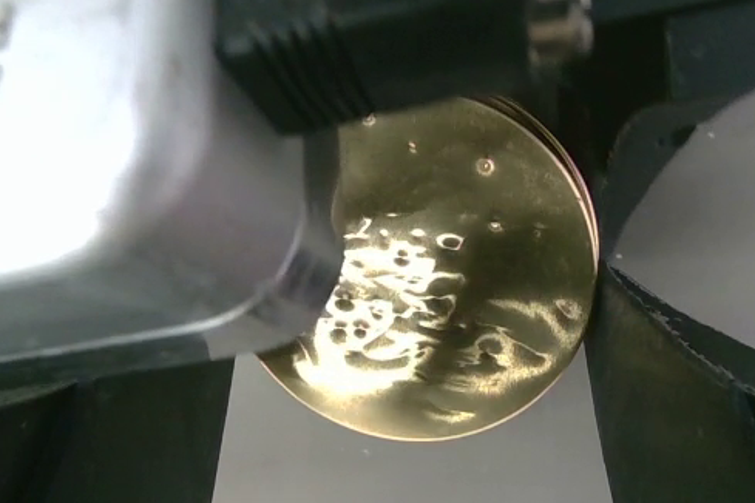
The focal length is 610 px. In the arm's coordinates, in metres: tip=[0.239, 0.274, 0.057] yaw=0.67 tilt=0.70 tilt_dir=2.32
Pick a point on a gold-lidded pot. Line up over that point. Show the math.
Gold-lidded pot: pixel (451, 323)
Where the gripper would land: (417, 275)
Gap right in the picture: about 0.009 m
Gap up in the picture: about -0.003 m
Picture right, in the arm's axes = (cos(yaw), sin(yaw)) = (cos(0.67), sin(0.67)) = (0.784, 0.621)
Picture up, in the arm's axes = (-sin(yaw), cos(yaw)) = (-0.621, 0.784)
Move = gap right * picture right + gap up * picture up = 0.009 * (0.784, 0.621) + (-0.003) * (-0.621, 0.784) = (0.009, 0.003) m
Target = tip + move = (0.239, 0.274) + (0.009, 0.003) = (0.248, 0.277) m
Distance to move = sqrt(0.009^2 + 0.003^2) = 0.009 m
Lined up before moving (within 0.02 m)? 0.009 < 0.02, so yes
